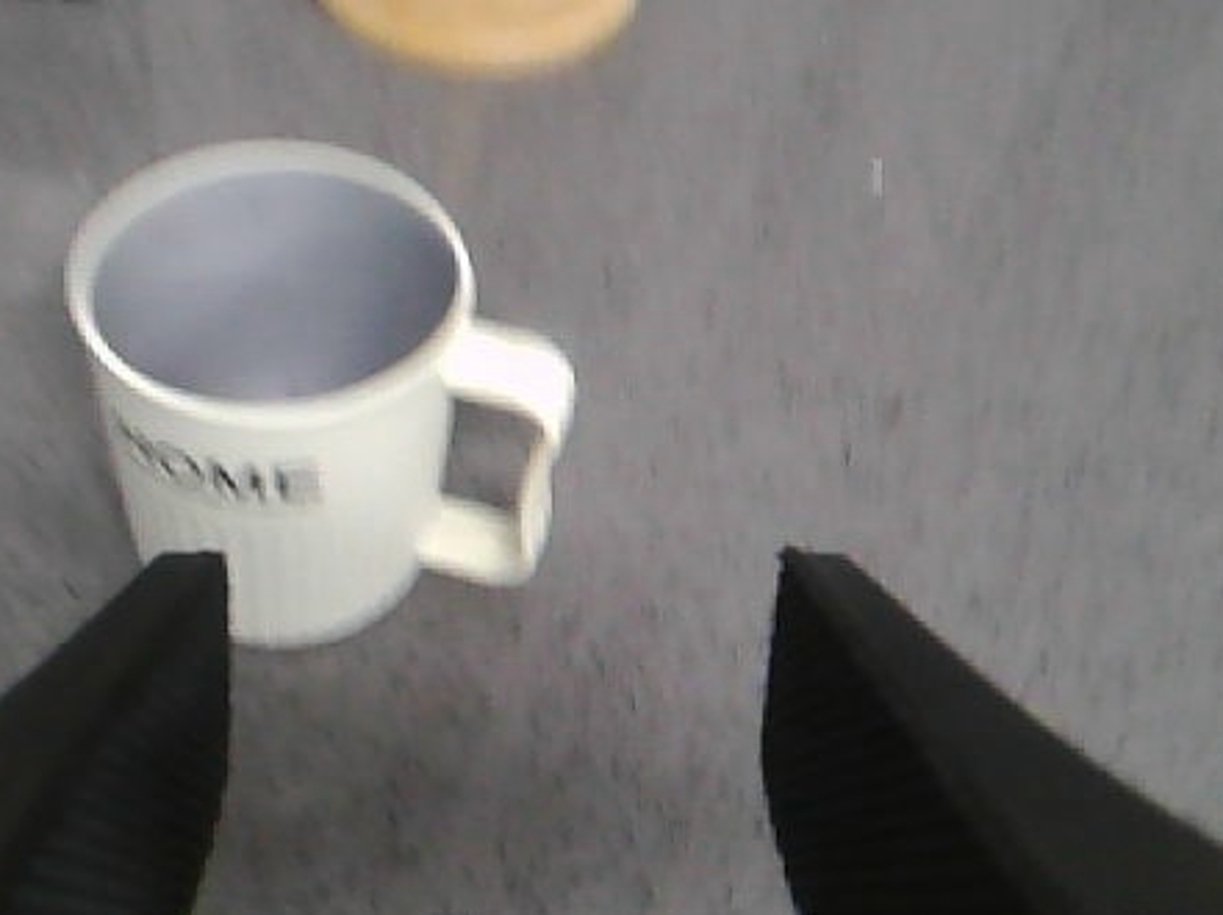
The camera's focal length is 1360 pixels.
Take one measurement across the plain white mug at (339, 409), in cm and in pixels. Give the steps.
True span ≈ 12.1 cm
Edges: (263, 143), (395, 604)
Apparent span = √((395 - 263)² + (604 - 143)²) = 480 px
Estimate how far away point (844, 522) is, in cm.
38.5
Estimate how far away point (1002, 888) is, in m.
0.07
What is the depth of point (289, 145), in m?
0.47
